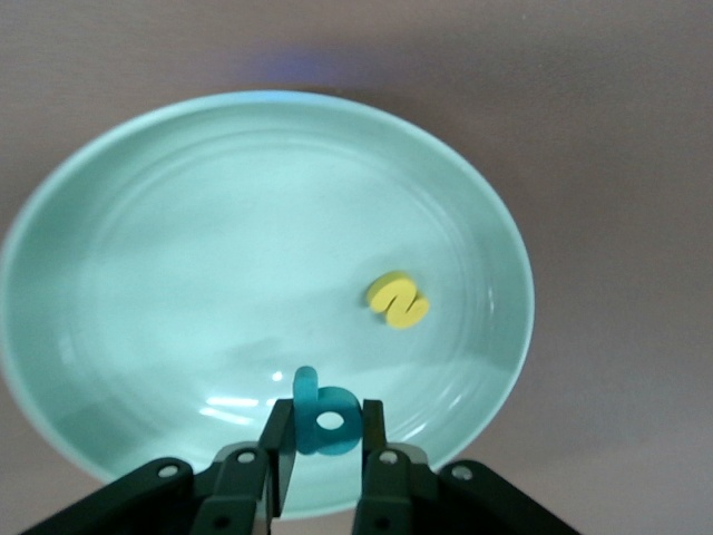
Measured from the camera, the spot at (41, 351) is 16.0 cm away.
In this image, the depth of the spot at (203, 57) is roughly 13.8 cm.
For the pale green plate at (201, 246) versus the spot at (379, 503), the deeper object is the pale green plate at (201, 246).
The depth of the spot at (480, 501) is 9.9 cm.
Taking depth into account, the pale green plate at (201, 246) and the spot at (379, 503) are 11.2 cm apart.
